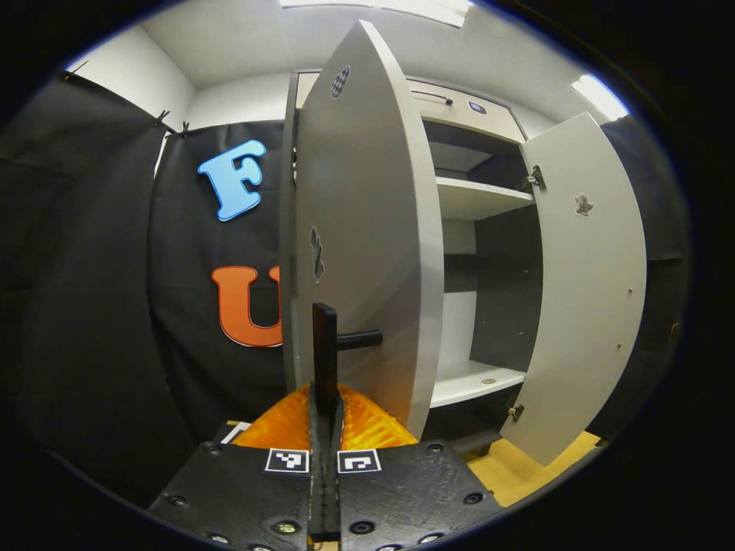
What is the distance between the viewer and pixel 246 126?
692 millimetres

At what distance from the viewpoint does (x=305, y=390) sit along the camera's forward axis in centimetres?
13.0

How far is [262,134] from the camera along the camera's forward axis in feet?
2.321

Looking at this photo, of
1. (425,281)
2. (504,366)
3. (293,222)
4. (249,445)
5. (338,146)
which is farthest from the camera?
(504,366)

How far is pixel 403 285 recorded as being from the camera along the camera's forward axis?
0.137 meters

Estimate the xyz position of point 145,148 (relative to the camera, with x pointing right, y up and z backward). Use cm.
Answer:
(-73.3, 52.0, -46.2)

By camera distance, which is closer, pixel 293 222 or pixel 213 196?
pixel 293 222

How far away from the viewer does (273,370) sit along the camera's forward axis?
0.699 meters

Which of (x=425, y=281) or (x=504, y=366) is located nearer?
(x=425, y=281)

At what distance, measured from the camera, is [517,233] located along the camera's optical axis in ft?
1.567

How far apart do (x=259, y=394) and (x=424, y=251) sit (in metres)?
0.827

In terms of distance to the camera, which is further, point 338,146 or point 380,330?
point 338,146

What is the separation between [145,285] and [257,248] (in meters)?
0.416

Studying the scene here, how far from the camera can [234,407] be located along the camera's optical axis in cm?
65.5

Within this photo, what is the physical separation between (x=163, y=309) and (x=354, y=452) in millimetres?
840

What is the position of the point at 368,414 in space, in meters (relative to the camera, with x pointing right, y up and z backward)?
(0.003, -0.078, -0.105)

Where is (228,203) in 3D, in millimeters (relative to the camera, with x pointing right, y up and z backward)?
(-443, 271, -674)

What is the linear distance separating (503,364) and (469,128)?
1.974ft

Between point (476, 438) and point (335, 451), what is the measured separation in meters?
0.604

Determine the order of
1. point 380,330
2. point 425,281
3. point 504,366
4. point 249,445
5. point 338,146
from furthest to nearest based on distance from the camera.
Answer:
point 504,366
point 338,146
point 380,330
point 425,281
point 249,445

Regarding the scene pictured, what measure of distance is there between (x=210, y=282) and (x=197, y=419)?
0.621 meters

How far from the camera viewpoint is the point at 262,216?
70.6 cm

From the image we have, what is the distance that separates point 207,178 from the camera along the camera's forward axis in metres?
0.654
